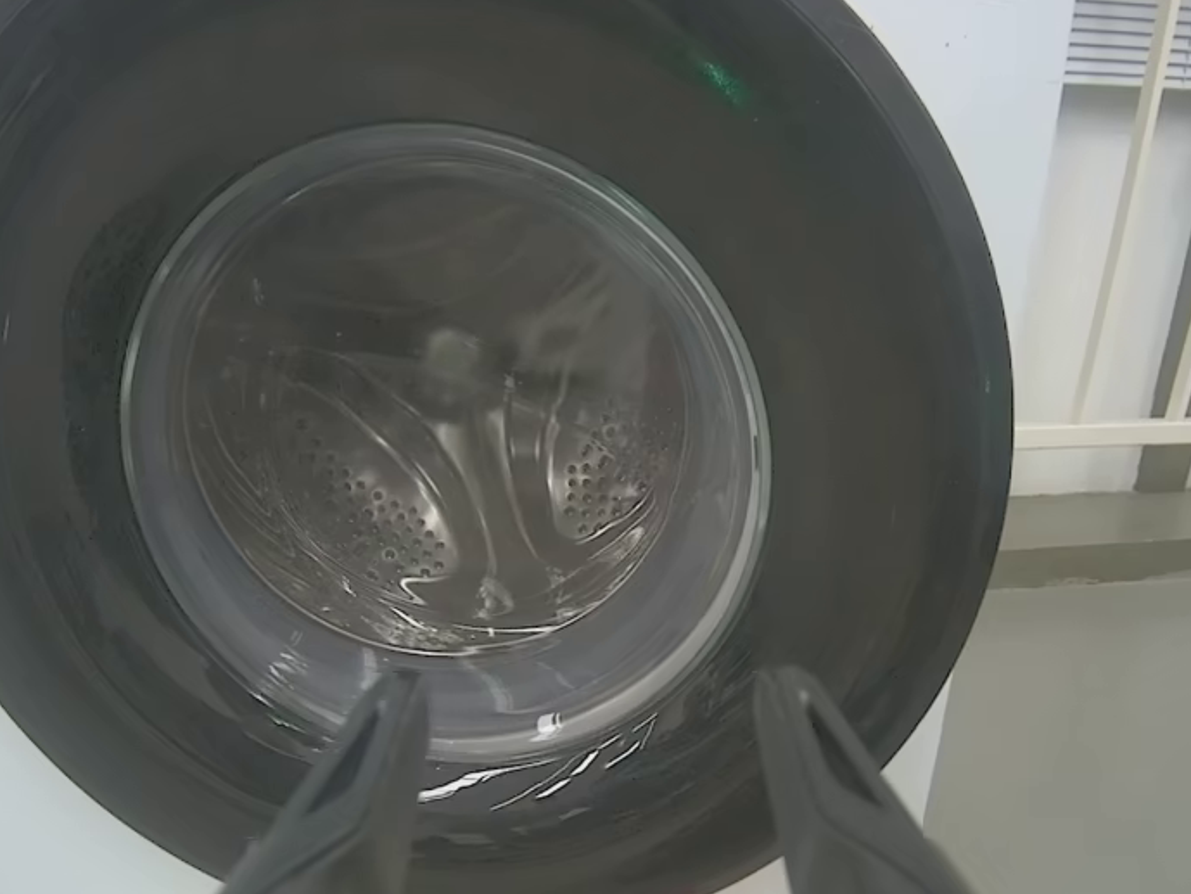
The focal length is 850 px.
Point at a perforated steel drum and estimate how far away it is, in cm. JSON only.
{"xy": [417, 471], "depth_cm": 46.5}
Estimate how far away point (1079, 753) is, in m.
0.973
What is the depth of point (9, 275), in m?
0.333
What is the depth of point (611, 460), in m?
0.456
